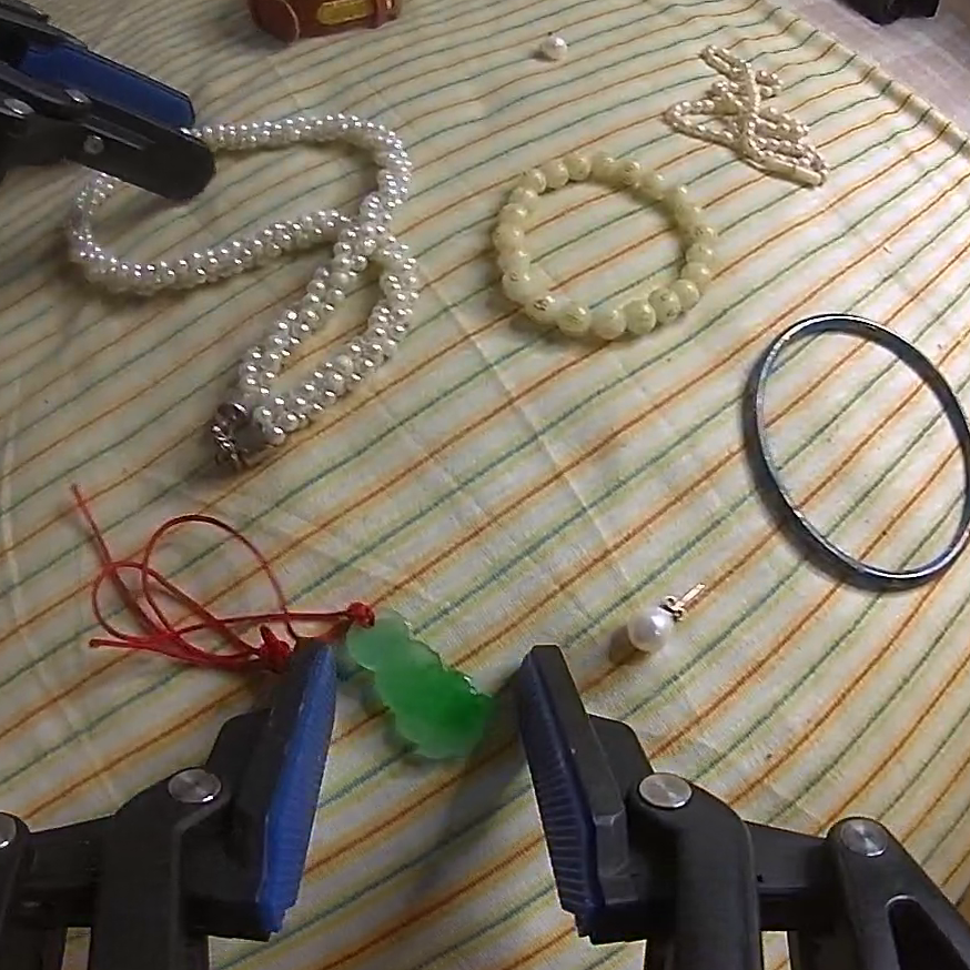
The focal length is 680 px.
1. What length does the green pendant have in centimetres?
3.0
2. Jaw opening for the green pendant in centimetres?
1.3
